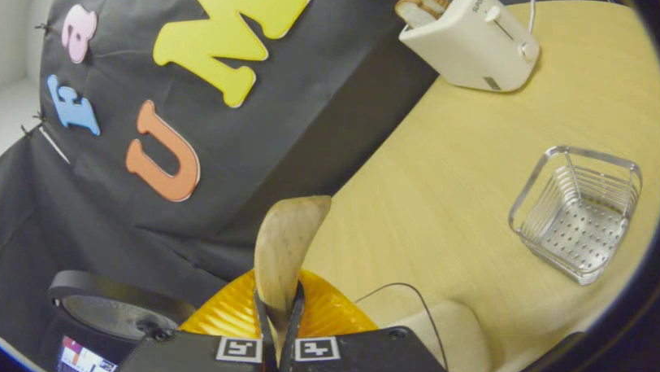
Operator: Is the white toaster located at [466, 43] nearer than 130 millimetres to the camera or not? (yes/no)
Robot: No
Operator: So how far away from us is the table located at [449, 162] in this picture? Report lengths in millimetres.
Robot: 421 millimetres
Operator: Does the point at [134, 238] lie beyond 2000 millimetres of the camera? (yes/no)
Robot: No
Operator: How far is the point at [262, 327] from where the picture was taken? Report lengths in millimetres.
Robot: 84 millimetres
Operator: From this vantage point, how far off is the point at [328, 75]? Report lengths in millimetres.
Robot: 542 millimetres
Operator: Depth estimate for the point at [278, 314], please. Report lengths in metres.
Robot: 0.102 metres
